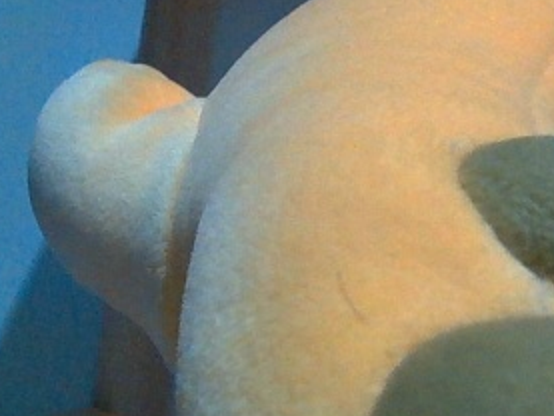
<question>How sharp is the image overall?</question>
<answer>Soft and slightly grainy</answer>
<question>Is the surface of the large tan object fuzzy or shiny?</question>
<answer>Fuzzy</answer>
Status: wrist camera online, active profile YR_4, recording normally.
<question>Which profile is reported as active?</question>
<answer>YR_4</answer>
<question>Who is nearer to the camera, the point at <351, 303> or the rounded paler limb at <103, 163>? Answer in JSON.</question>
<answer>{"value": "point at <351, 303>"}</answer>
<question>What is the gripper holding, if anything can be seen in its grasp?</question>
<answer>No gripper is clearly visible, so I can't tell</answer>
